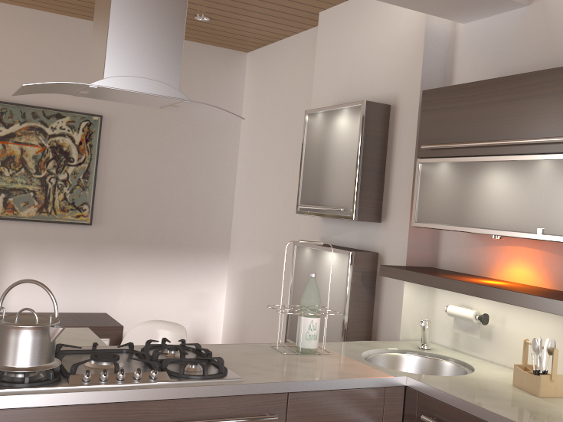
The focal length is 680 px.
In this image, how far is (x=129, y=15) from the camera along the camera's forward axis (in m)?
2.14

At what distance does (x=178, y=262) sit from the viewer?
5263mm

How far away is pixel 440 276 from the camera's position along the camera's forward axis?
2.78 m

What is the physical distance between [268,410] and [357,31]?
2273mm

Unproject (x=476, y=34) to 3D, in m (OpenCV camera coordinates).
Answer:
(0.91, -0.82, 3.11)

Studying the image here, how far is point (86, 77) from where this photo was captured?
4875 mm

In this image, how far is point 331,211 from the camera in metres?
3.55

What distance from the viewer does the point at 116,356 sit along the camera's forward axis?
2298 millimetres

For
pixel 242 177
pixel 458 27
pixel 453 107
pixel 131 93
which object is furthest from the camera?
pixel 242 177

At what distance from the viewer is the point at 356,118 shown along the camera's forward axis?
3.40 metres

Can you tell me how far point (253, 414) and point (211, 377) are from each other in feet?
0.61

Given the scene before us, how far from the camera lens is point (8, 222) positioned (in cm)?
469

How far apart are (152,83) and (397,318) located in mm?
1714

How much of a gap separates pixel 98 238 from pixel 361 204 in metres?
2.37

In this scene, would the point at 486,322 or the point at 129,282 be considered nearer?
the point at 486,322

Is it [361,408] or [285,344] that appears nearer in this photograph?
[361,408]

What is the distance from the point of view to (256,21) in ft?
14.7

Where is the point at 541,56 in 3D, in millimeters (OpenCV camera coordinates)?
(1073, -639, 2766)

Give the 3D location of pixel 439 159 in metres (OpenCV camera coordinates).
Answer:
(0.66, -0.21, 2.81)

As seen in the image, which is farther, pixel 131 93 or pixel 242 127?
pixel 242 127

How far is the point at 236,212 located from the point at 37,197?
1.49 m

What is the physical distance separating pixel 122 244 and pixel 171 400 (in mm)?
3085

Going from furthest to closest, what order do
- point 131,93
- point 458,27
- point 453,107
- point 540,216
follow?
point 458,27
point 453,107
point 540,216
point 131,93
